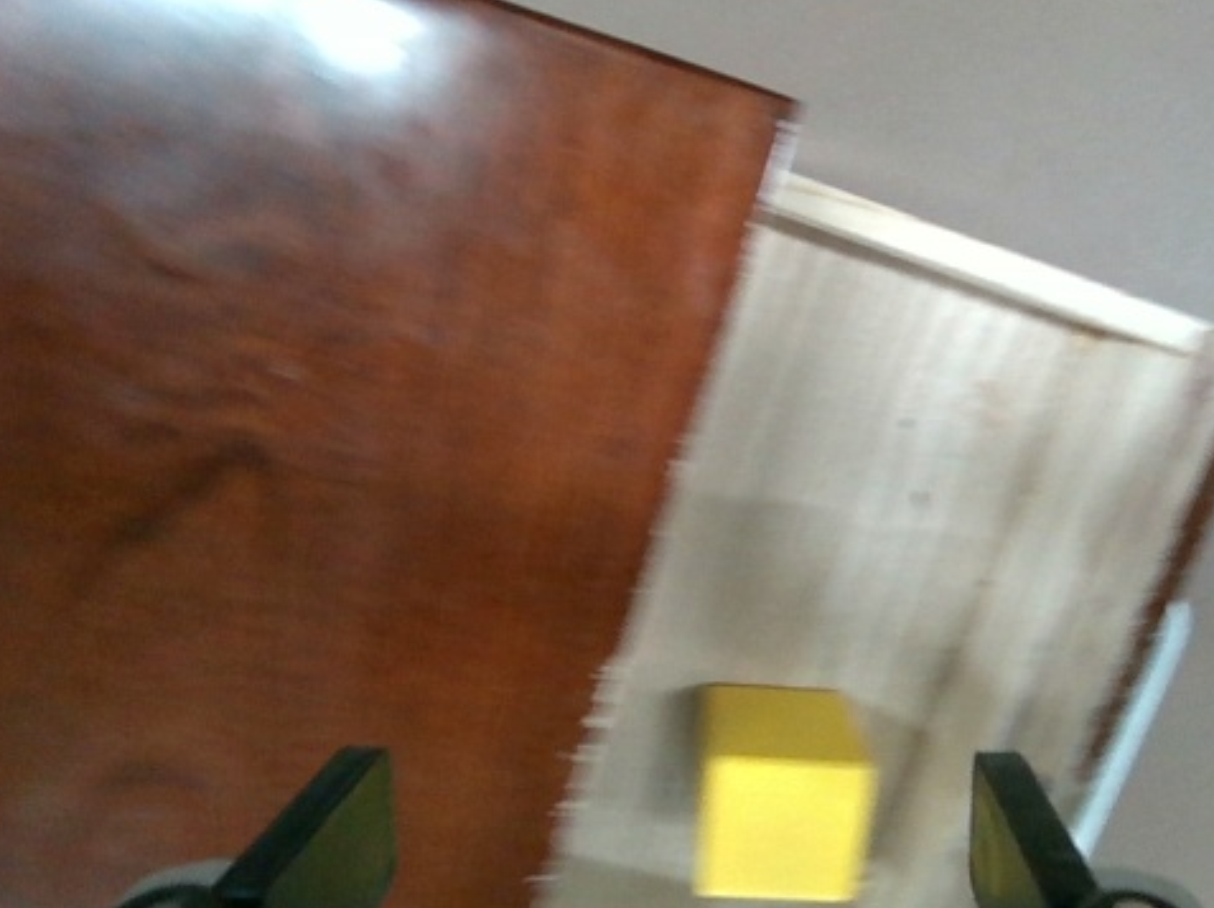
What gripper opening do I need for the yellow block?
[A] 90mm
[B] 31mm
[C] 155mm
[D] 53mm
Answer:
[D]
